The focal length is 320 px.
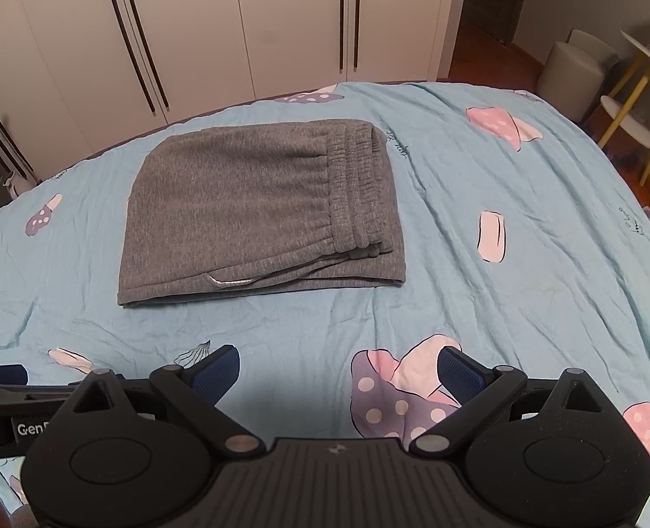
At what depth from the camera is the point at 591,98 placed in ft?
3.87

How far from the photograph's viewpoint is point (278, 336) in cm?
36.0

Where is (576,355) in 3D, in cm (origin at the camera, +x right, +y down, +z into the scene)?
(32.5, 11.6, 31.3)

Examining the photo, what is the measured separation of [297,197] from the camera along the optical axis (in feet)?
1.27

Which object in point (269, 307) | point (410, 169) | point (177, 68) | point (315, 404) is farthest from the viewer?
point (177, 68)

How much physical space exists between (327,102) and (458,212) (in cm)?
36.0

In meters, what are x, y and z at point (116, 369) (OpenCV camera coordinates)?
(-0.276, 0.135, 0.345)

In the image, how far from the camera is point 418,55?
1291mm

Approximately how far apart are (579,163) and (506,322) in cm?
39.5

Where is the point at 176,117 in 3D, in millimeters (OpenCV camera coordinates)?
(-718, -707, 1327)

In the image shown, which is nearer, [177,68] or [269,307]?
[269,307]

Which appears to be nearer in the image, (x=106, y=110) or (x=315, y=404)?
(x=315, y=404)

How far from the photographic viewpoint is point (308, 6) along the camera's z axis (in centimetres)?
100.3

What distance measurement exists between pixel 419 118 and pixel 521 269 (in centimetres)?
33.4

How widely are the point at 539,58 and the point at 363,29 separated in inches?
65.23

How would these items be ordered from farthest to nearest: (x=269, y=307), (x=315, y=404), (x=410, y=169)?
(x=410, y=169), (x=269, y=307), (x=315, y=404)

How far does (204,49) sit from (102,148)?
73.6 cm

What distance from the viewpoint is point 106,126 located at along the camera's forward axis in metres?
1.21

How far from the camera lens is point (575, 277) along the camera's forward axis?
0.37 meters

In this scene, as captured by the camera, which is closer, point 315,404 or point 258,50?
point 315,404

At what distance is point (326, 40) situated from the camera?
116.8 centimetres

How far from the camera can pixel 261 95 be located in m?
1.36

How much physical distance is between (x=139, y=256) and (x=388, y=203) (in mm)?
330
